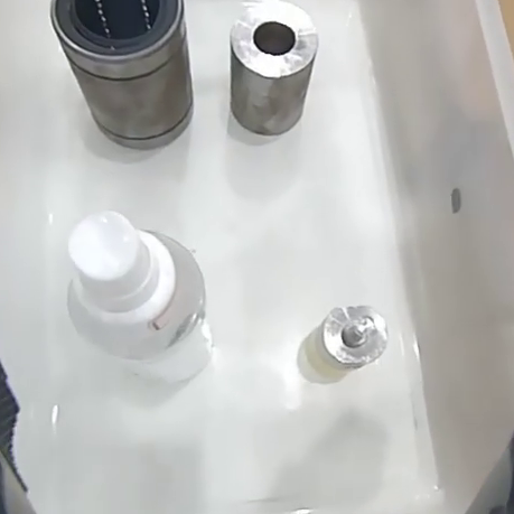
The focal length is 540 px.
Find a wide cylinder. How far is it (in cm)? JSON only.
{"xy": [117, 13], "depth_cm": 23.0}
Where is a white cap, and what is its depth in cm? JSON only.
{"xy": [106, 260], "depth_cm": 11.6}
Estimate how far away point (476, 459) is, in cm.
21.4
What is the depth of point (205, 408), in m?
0.24
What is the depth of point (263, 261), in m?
0.26
